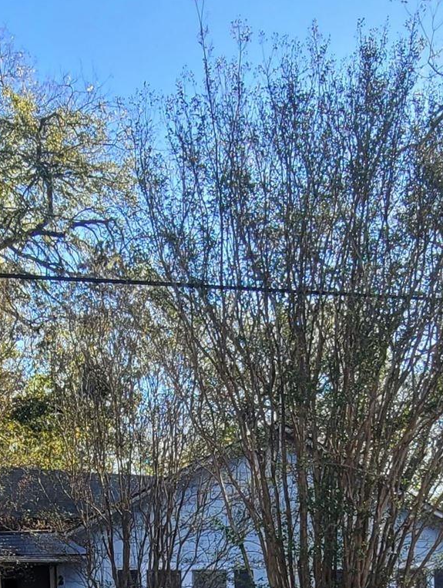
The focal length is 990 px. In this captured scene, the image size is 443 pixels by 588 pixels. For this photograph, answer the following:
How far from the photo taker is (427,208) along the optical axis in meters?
9.84

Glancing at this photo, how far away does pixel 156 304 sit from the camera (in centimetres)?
1151

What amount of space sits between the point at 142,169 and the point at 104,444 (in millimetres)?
5174

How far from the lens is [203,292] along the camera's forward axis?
1007 centimetres

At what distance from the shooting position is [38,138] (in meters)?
18.7

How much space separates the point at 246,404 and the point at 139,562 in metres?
5.66

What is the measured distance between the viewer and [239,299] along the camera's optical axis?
10.0m

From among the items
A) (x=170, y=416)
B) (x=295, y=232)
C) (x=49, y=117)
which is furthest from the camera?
(x=49, y=117)

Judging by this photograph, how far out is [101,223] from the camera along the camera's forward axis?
18061mm

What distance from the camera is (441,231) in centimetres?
982

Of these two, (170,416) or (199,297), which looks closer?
(199,297)

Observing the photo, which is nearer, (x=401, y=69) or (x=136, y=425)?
(x=401, y=69)

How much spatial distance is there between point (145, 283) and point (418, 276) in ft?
10.00

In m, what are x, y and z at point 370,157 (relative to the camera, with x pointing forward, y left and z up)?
(9.90, -1.48, 1.35)

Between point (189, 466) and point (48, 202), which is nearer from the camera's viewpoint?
point (189, 466)

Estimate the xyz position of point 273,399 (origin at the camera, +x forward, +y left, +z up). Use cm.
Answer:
(997, -52, -107)

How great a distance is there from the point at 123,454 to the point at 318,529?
16.5 feet

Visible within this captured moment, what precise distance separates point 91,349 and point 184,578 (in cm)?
537

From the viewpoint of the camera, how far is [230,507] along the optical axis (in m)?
11.8

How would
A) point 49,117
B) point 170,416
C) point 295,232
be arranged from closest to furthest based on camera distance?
1. point 295,232
2. point 170,416
3. point 49,117

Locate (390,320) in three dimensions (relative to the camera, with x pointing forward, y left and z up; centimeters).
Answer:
(978, -167, -27)

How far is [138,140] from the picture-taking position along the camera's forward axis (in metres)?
10.6

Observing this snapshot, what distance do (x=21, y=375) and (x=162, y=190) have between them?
15.7ft
